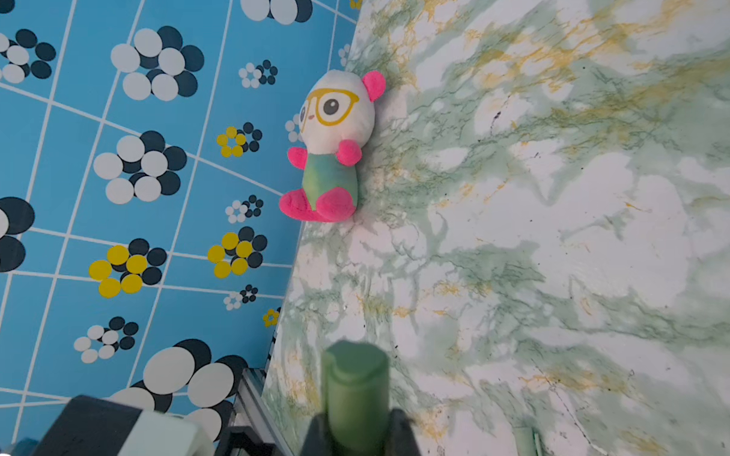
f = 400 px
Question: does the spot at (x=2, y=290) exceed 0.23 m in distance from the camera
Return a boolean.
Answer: True

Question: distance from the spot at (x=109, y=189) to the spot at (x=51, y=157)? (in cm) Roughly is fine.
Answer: 8 cm.

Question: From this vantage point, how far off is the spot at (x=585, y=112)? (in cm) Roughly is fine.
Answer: 32 cm.

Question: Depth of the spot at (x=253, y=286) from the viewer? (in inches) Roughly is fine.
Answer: 28 in.

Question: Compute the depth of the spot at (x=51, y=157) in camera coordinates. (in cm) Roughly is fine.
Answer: 51 cm.

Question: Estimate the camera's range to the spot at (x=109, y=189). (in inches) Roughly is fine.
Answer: 22 in.

